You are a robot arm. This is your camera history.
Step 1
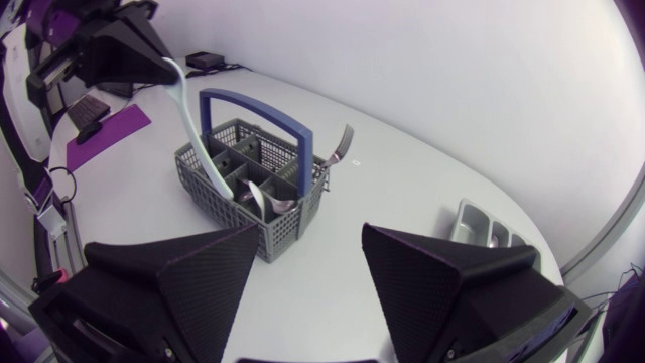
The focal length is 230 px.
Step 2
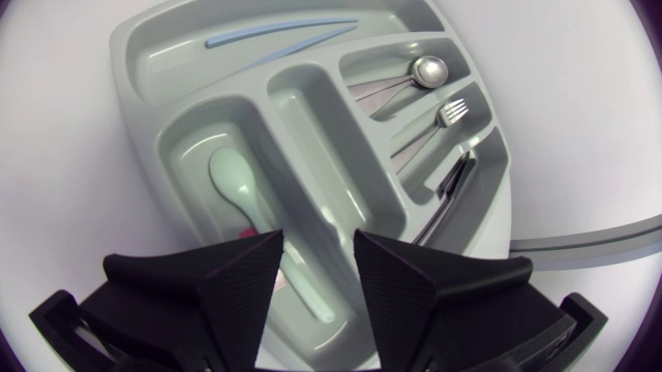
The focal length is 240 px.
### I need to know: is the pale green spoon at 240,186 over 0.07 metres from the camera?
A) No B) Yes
B)

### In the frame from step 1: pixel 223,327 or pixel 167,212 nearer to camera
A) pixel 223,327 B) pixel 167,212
A)

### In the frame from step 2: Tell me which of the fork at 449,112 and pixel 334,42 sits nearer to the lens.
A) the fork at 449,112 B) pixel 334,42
B)

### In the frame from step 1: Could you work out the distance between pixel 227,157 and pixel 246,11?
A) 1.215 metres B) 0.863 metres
B)

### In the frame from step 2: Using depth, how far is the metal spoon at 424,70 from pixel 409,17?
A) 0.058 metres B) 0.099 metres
B)

